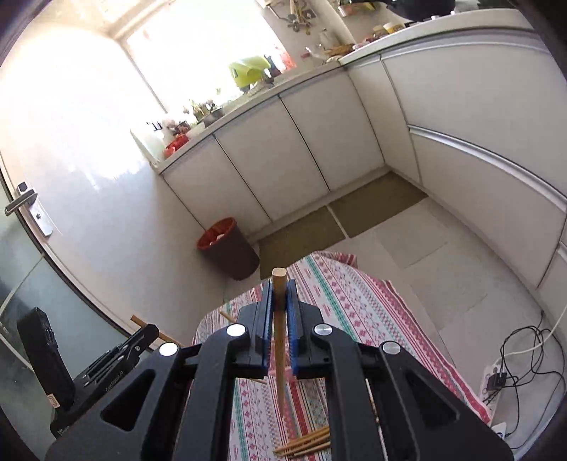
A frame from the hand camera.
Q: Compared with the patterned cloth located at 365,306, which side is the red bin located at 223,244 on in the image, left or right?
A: left
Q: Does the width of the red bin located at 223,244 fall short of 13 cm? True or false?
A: false
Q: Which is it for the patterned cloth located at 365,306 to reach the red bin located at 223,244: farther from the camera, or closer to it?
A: farther
